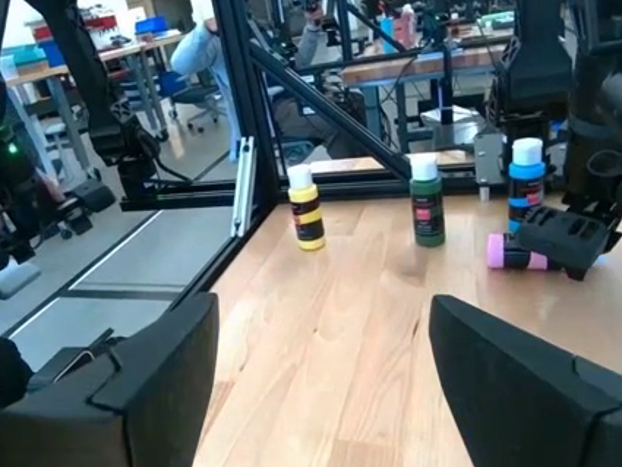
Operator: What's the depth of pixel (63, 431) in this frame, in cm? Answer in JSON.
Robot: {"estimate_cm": 4.4}
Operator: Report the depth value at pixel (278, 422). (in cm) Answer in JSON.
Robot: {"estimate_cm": 34.5}
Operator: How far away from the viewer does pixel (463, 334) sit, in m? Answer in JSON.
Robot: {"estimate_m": 0.092}
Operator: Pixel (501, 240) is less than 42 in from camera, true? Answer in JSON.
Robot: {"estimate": true}
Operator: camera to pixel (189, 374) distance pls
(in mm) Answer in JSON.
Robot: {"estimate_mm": 81}
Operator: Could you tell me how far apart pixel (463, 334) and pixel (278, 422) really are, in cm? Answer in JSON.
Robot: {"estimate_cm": 28.4}
